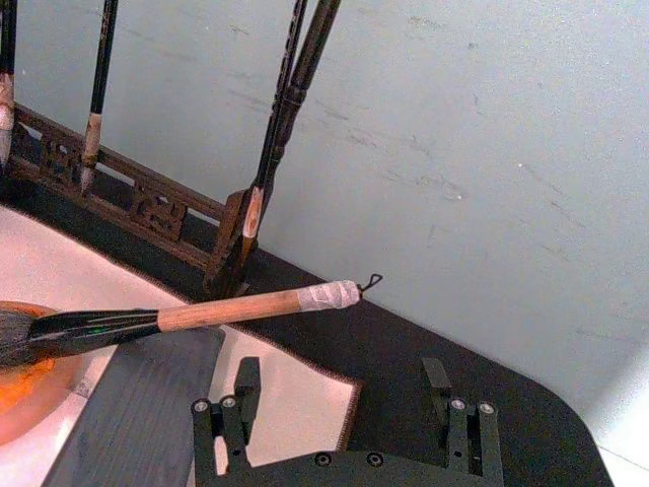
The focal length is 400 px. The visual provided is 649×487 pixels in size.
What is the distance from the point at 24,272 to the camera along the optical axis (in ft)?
1.064

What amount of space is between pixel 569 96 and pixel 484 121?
0.073 metres

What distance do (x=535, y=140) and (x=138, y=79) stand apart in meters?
0.437

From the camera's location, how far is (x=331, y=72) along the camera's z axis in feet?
1.321

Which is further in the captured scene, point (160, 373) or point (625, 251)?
point (625, 251)

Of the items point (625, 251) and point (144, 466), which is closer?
point (144, 466)

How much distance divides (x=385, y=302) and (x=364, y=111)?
219mm

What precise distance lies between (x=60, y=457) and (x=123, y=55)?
434mm

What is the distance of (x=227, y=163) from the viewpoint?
0.469m

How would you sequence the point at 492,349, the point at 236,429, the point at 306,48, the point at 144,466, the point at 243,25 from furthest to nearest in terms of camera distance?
the point at 492,349
the point at 243,25
the point at 306,48
the point at 144,466
the point at 236,429

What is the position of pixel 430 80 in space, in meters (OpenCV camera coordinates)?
(0.103, -0.156, 0.380)

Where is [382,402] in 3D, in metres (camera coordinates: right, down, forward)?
(0.052, 0.135, 0.340)

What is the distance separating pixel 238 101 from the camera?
43.9 centimetres

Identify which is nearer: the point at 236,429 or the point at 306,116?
the point at 236,429

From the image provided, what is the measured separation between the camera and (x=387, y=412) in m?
0.333

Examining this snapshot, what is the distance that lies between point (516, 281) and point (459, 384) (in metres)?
0.125

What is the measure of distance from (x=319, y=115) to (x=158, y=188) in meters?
0.190

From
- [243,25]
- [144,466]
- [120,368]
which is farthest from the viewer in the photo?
[243,25]

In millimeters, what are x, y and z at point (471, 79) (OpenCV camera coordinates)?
(139, -153, 370)

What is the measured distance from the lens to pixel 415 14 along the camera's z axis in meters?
0.365

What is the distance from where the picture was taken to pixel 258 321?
369mm

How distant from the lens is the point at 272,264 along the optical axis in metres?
0.463

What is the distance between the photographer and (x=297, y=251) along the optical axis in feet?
1.585
